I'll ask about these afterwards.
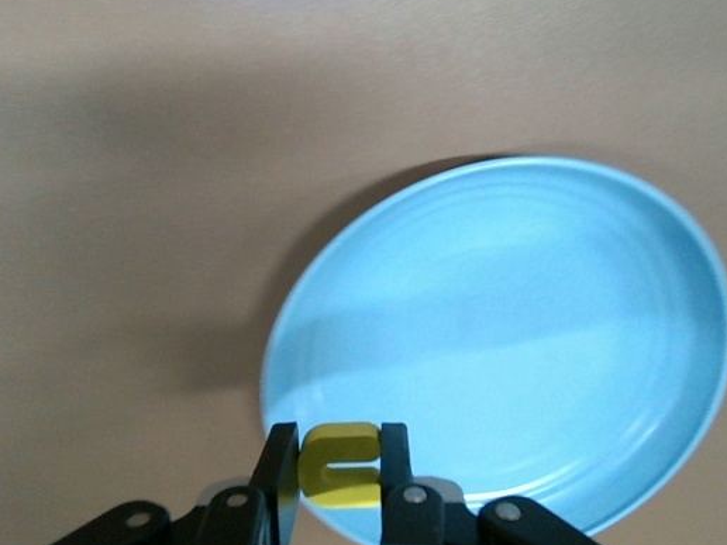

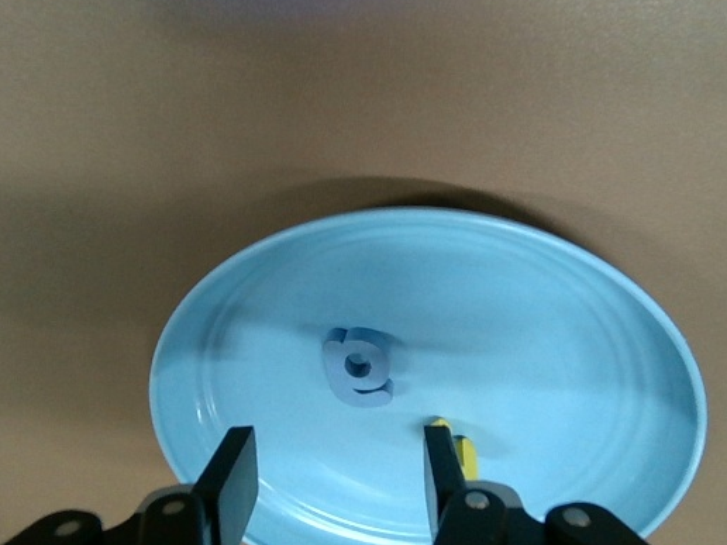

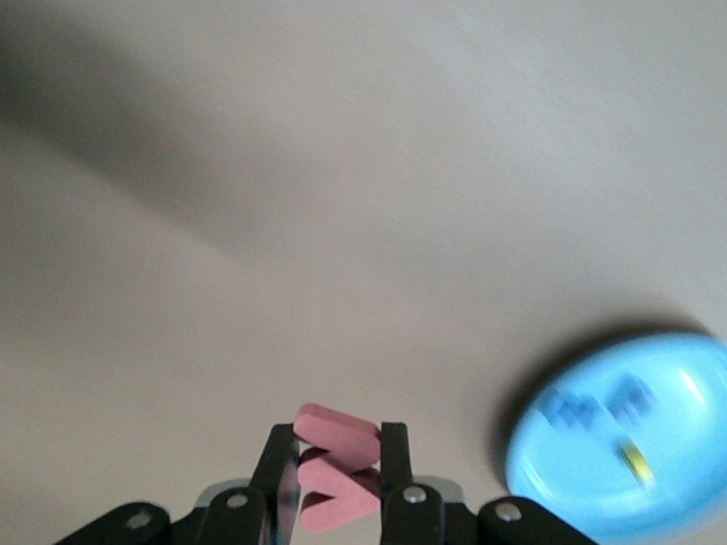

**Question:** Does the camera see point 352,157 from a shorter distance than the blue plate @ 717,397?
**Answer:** yep

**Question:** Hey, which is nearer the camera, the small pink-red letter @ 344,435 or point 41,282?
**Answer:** The small pink-red letter @ 344,435, I think.

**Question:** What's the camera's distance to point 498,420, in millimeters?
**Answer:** 397 mm, roughly.

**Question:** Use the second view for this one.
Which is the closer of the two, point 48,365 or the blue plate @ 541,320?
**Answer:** Going with the blue plate @ 541,320.

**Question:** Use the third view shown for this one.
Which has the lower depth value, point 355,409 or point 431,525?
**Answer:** Point 431,525, I think.

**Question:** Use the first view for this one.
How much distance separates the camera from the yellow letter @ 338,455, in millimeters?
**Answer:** Roughly 144 mm.

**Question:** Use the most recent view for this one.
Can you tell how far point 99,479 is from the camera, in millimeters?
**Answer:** Depth: 394 mm.

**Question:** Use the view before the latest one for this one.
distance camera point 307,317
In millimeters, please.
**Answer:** 198 mm or so.

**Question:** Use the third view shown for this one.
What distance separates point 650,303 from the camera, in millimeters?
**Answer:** Close to 361 mm.

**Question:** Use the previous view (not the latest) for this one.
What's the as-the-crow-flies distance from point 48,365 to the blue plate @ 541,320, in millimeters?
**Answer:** 203 mm or so.

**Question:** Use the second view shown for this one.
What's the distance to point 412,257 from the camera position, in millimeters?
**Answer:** 178 mm from the camera.

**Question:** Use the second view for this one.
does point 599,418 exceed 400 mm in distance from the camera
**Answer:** nope

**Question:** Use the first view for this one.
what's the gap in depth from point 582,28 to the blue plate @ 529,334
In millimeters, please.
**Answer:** 45 mm.

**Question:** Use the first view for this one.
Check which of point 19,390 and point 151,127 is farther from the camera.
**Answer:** Point 19,390, it's more distant.

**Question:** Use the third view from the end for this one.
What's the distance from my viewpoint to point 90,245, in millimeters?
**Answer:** I'd estimate 212 mm.

